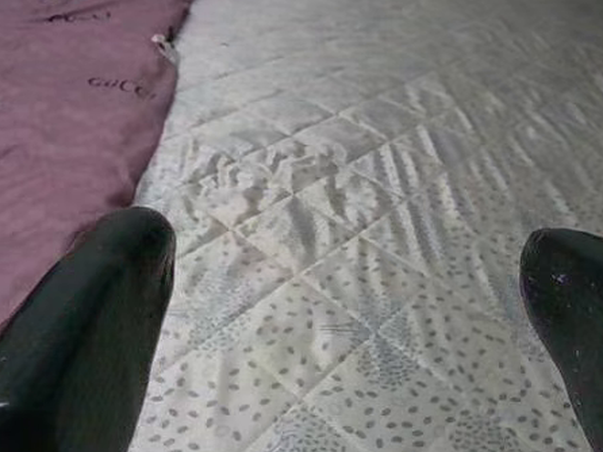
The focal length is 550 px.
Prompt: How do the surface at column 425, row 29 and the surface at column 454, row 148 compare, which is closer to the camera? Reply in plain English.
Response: Comparing the surface at column 425, row 29 and the surface at column 454, row 148, the smaller distance from the camera belongs to the surface at column 454, row 148.

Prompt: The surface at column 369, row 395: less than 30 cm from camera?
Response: No.

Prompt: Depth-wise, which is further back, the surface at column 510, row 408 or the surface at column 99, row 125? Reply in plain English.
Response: Of the surface at column 510, row 408 and the surface at column 99, row 125, the camera is farther from the surface at column 99, row 125.

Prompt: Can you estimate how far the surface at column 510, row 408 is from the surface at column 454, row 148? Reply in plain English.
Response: The surface at column 510, row 408 lies at a distance from the surface at column 454, row 148 of about 39.7 cm.

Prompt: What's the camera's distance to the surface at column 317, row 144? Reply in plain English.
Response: The distance between the lens and the surface at column 317, row 144 is 72.9 cm.

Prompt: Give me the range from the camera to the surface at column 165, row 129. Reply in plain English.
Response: From the viewpoint of this photo, the surface at column 165, row 129 is 72.5 cm away.

